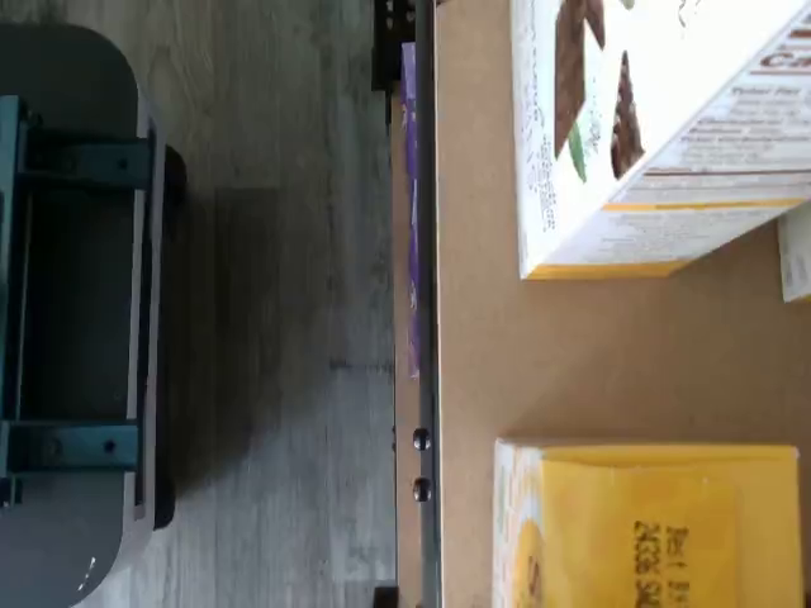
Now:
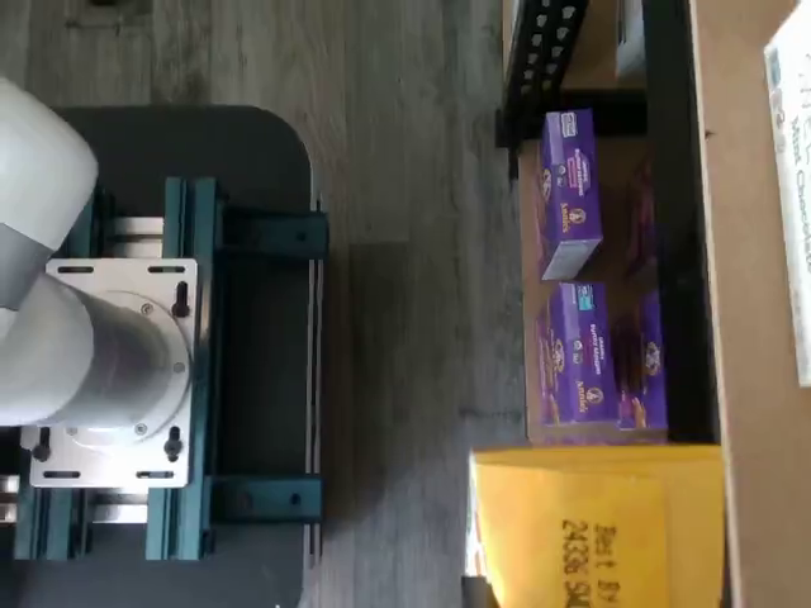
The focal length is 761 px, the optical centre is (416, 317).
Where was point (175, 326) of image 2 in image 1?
out of view
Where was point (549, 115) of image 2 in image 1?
[404, 47]
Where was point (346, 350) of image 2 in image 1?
[211, 300]
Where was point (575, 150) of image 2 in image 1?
hidden
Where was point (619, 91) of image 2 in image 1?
hidden
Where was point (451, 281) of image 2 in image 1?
[324, 230]
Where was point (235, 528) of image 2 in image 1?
[47, 479]
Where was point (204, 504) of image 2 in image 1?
[2, 450]
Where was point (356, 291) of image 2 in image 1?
[223, 239]
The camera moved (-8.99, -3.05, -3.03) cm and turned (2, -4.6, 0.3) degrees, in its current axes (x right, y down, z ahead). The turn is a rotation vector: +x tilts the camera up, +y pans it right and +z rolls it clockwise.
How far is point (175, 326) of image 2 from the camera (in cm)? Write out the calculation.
Same point in image 1: out of view, so can't triangulate
Depth ~ 63.1 cm
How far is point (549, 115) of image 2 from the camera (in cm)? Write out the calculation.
Same point in image 1: (404, 47)
Lens distortion: small
With the camera's turn undone = (404, 47) rotated by (-2, 4.6, -0.3) degrees = (464, 76)
Shift in x = 464 - 549 = -85 px
Pixels from centre = 464 - 416 = 48 px
Depth = (focal length * move right - pixels from centre * move ahead) / shift = (761 * (-8.99) - 48 * (-3.03)) / (-85) = (-6841.39 - (-145.44)) / (-85) = -6695.95 / (-85) = 78.8 cm
